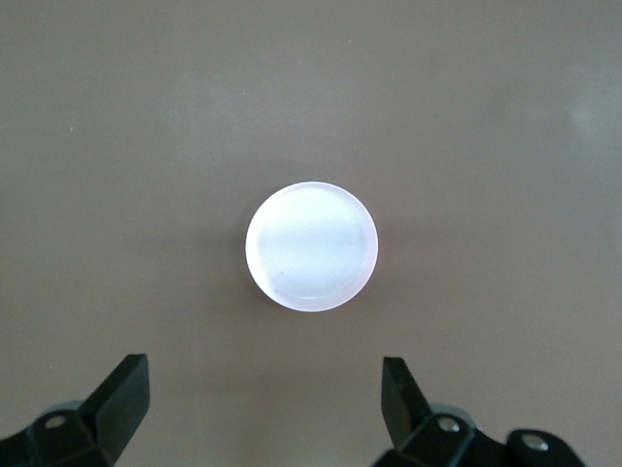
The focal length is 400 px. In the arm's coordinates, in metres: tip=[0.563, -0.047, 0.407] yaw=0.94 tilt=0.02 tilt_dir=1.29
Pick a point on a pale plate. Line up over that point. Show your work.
Pale plate: pixel (312, 246)
Spot straight below the gripper: (278, 232)
Error right in the picture ≈ 0.049 m
Error up in the picture ≈ -0.021 m
Picture right, in the arm's axes = (cos(yaw), sin(yaw)) = (cos(0.94), sin(0.94)) = (0.590, 0.808)
Picture up, in the arm's axes = (-sin(yaw), cos(yaw)) = (-0.808, 0.590)
Move = error right · picture right + error up · picture up = 0.049 · (0.590, 0.808) + (-0.021) · (-0.808, 0.590) = (0.046, 0.027) m
New position = tip + move = (0.563, -0.047) + (0.046, 0.027) = (0.609, -0.020) m
Length of the move = √(0.046² + 0.027²) = 0.053 m
Lined up before moving (within 0.02 m)? 0.053 ≥ 0.02, so no
